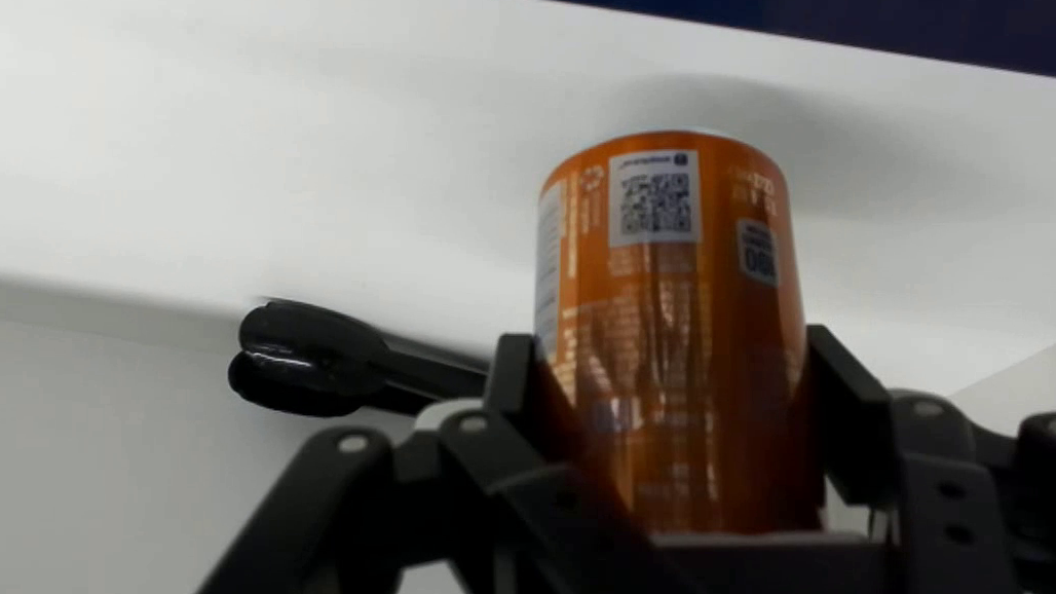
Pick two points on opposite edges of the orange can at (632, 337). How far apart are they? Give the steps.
True size ≈ 5.2 cm
Opposite edges: (537, 345), (804, 324)
Apparent size = √((804 - 537)² + (345 - 324)²) = 268 px
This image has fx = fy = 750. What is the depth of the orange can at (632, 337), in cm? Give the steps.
Distance = focal length · true size / apparent size = 750 · 5.2 / 268 = 14.6 cm
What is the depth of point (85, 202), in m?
0.297
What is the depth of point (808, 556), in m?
0.092
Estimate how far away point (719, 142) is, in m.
0.153
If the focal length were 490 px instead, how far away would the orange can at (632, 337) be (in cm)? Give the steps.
Distance = focal length · true size / apparent size = 490 · 5.2 / 268 = 9.5 cm
